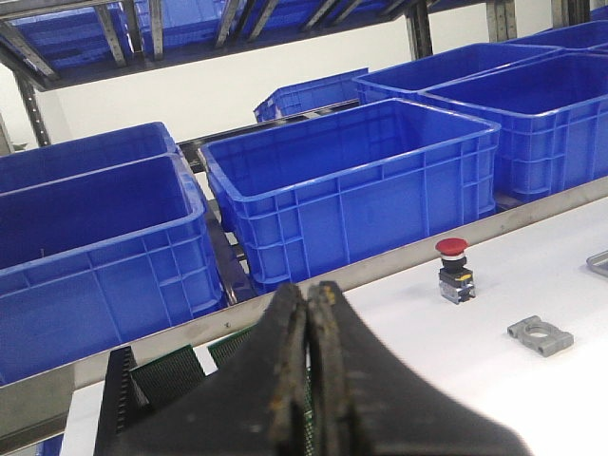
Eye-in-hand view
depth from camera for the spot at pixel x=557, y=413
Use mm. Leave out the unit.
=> 404
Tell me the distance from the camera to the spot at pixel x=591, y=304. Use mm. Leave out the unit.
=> 542
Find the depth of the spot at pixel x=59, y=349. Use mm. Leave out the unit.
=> 586
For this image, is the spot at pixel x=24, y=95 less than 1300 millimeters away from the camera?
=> no
